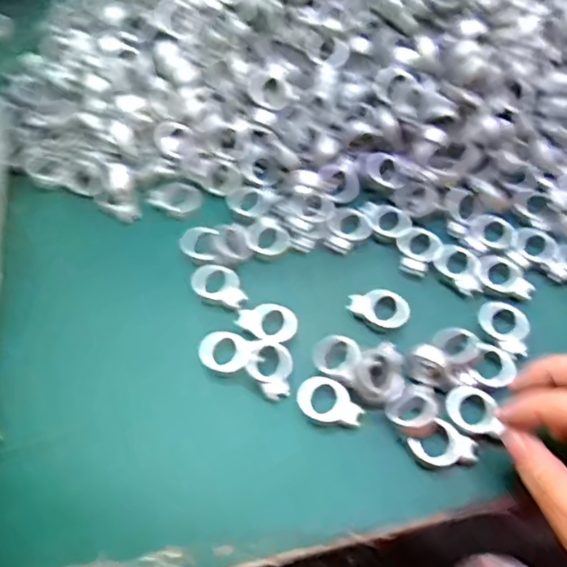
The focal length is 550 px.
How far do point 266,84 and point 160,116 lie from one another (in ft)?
0.267

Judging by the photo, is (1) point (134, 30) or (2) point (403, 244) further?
(1) point (134, 30)

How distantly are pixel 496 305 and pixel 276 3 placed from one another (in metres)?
0.279

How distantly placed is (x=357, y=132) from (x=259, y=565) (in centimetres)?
28.2

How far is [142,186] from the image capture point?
0.406 m

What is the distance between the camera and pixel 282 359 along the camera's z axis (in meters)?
0.331

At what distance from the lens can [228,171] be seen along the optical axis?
403 millimetres

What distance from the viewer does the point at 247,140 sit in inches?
16.30

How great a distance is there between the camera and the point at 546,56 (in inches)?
17.04

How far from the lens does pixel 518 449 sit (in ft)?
0.896

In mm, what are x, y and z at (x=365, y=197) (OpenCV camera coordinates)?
(59, -62, 402)

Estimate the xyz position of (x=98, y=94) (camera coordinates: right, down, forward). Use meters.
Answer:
(-0.137, -0.140, 0.410)

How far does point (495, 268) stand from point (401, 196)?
8.3 cm

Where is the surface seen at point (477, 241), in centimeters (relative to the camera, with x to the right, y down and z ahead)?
(13.1, -2.8, 37.3)

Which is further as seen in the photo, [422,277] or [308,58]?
[308,58]

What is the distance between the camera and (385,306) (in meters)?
0.351

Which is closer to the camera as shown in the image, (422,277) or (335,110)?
(422,277)

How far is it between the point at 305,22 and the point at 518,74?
6.38 inches

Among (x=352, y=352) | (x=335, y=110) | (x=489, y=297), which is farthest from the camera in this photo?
(x=335, y=110)

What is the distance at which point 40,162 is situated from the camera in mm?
417

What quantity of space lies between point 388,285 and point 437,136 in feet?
0.394

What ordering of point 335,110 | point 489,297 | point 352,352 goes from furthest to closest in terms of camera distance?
1. point 335,110
2. point 489,297
3. point 352,352

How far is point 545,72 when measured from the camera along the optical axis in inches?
16.73
